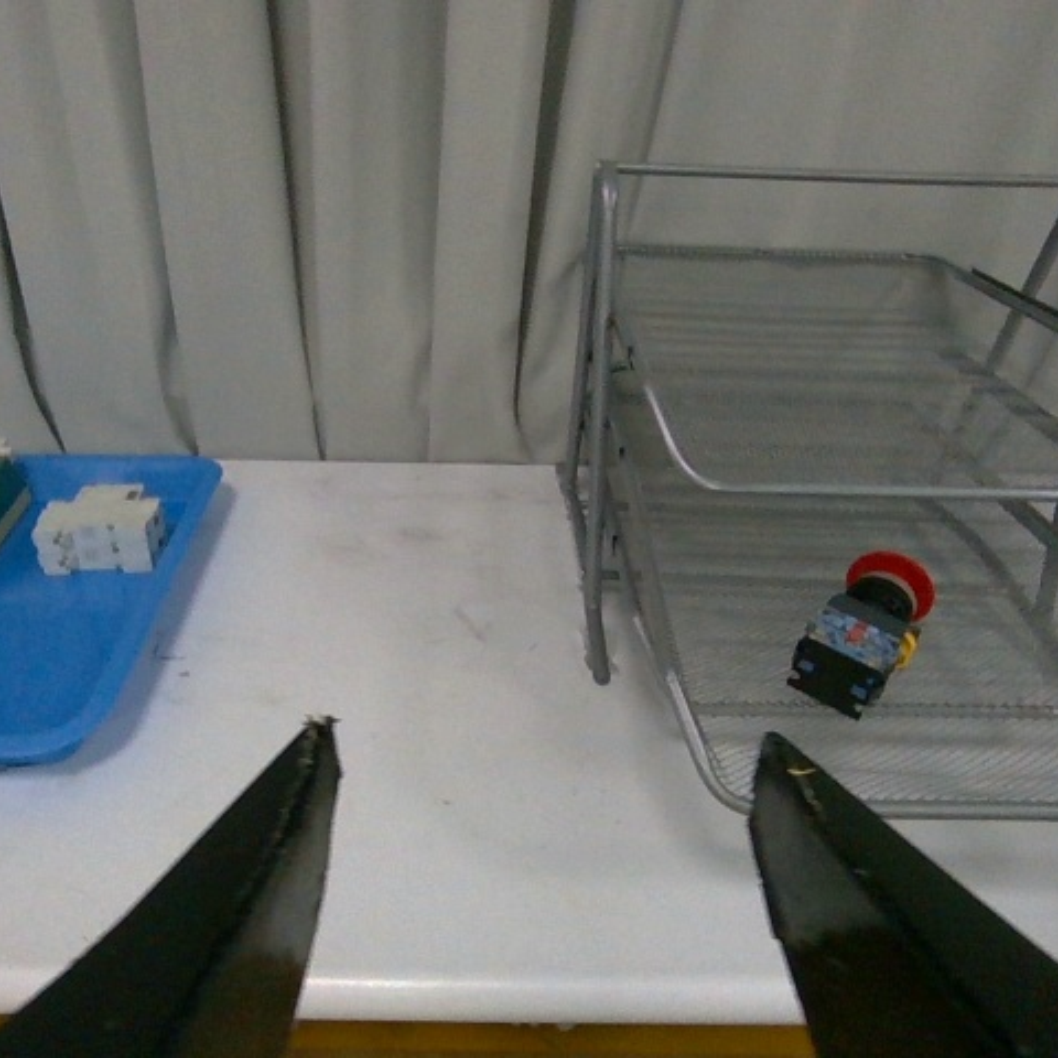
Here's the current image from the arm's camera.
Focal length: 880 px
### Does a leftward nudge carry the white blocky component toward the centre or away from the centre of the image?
away from the centre

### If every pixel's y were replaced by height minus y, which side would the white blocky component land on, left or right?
left

